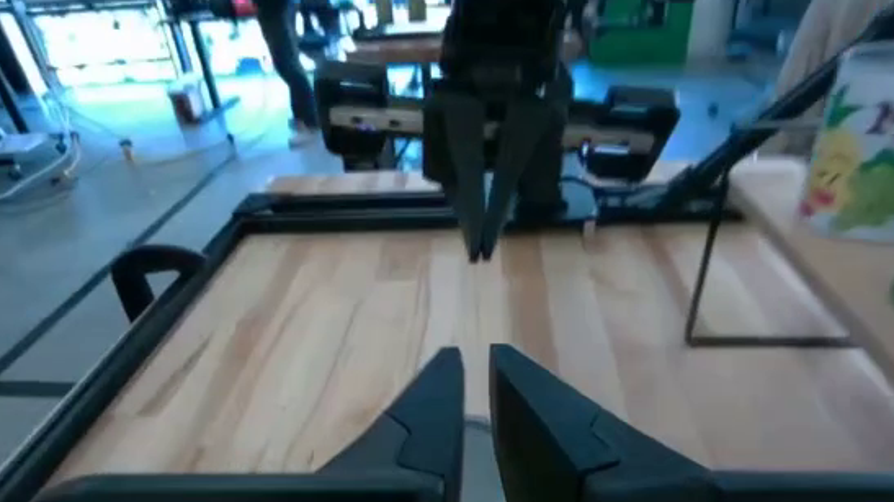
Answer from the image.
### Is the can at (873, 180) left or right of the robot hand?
Looks like right.

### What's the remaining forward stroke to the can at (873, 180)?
The can at (873, 180): 16.4 centimeters.

